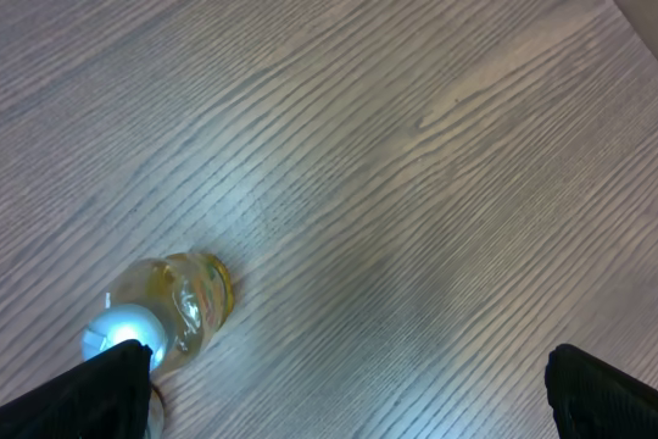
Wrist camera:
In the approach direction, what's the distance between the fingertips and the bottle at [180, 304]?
8.9 cm
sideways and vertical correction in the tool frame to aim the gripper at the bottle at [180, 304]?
9.0 cm left / 5.0 cm down
